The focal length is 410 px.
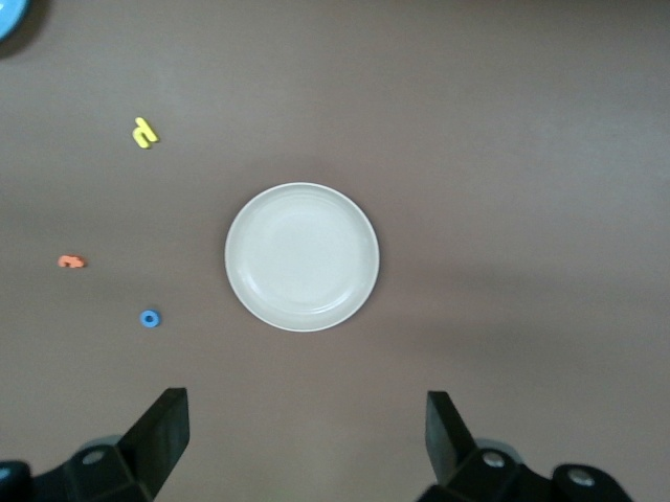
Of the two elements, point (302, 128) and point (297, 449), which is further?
point (297, 449)

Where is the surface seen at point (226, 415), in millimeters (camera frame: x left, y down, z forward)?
(165, 243, 601)

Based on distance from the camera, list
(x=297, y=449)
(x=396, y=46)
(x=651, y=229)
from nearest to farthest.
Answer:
(x=396, y=46) < (x=651, y=229) < (x=297, y=449)

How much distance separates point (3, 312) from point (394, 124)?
605 mm

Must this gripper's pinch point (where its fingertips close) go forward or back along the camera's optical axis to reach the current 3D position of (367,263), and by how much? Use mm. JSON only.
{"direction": "forward", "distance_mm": 369}

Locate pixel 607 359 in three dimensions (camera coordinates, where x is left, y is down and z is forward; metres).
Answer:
(-0.385, 0.152, 0.572)

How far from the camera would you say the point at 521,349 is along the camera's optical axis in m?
0.571

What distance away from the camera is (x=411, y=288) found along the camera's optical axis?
0.555 metres

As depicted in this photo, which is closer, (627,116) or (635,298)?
(627,116)

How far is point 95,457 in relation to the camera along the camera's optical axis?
0.105 metres

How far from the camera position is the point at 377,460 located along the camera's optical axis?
24.09 inches

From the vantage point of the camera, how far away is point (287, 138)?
1.700ft

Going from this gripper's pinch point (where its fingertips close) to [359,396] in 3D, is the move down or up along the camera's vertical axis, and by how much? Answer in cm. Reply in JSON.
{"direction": "down", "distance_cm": 15.1}

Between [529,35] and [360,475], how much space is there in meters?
0.652

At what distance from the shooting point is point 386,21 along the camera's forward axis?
489mm

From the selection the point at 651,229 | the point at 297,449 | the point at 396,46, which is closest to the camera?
the point at 396,46

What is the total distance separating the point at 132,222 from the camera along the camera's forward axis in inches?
21.42

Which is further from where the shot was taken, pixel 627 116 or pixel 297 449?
pixel 297 449

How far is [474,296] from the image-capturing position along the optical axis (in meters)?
0.557

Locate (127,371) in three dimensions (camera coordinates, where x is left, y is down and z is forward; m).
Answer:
(0.308, 0.175, 0.589)

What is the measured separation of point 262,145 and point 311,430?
41.6 centimetres

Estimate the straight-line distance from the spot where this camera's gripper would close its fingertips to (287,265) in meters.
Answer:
0.389

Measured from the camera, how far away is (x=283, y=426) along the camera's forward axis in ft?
1.977

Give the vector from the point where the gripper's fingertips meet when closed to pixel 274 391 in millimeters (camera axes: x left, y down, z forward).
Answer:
(81, 144, 427)

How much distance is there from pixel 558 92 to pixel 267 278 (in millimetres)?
442

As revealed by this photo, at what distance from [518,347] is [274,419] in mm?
369

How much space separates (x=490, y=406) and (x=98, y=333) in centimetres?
57.7
